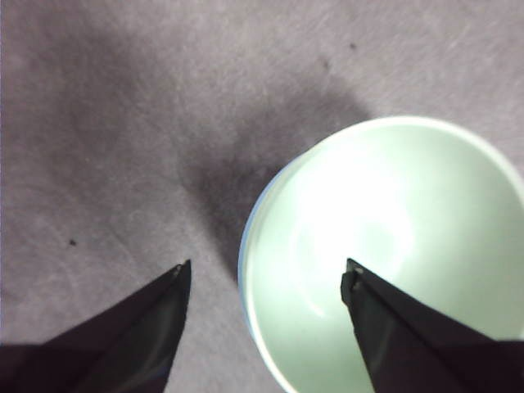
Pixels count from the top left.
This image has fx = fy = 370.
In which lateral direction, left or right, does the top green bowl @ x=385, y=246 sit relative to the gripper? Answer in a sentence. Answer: Compared with the jaws, the top green bowl @ x=385, y=246 is off to the right.
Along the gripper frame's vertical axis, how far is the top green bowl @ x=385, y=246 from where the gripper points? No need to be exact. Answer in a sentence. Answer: The gripper's vertical error to the top green bowl @ x=385, y=246, expressed in its own frame, is 2 in down.
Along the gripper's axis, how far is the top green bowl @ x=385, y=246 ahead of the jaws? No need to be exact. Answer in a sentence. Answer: To be level with the top green bowl @ x=385, y=246, the gripper must still advance 4 in.
